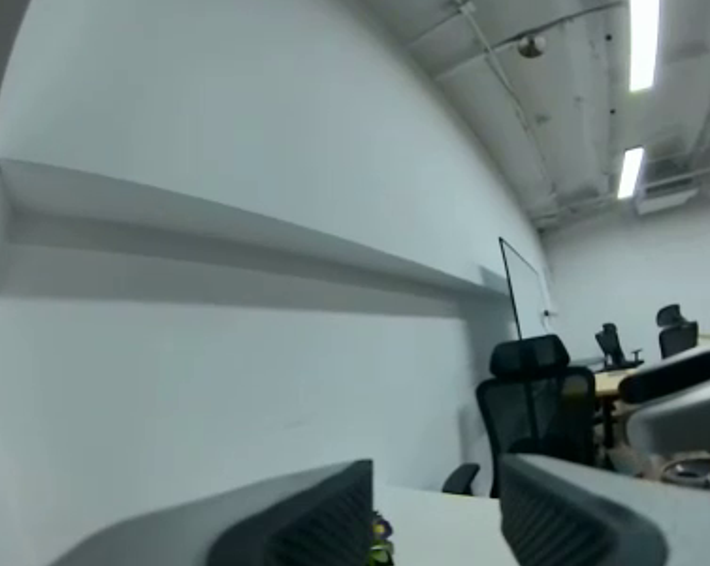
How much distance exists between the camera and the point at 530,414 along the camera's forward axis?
2.955ft

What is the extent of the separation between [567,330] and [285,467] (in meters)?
4.069

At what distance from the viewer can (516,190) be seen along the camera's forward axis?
289.9cm

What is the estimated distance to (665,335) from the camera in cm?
123.5

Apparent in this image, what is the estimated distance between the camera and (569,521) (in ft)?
0.125

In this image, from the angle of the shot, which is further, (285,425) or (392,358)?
(392,358)

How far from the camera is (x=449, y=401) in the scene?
1.074 meters

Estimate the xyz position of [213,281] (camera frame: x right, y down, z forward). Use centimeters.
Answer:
(-30.1, -0.9, 60.3)

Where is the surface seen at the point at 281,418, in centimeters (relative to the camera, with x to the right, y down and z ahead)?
(-17.6, 29.9, 60.5)

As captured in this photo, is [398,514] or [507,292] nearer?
[398,514]

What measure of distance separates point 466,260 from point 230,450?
3.669 ft

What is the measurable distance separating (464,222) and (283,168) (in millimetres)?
988

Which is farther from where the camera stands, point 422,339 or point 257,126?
point 422,339

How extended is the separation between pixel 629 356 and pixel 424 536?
4.033 meters

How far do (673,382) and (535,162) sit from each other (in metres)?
3.092

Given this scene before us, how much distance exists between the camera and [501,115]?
195.9 cm

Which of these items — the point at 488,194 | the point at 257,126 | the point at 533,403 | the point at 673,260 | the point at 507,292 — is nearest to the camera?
the point at 257,126

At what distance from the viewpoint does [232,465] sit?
0.498 meters

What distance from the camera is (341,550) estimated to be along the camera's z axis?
0.065 m

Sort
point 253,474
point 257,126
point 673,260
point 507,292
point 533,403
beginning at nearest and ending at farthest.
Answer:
point 253,474 → point 257,126 → point 533,403 → point 507,292 → point 673,260

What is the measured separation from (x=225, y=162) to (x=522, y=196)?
11.204 feet

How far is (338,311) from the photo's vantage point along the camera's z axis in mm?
816

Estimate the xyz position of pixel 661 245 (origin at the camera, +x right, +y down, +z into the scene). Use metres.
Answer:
(4.128, -0.711, 2.530)
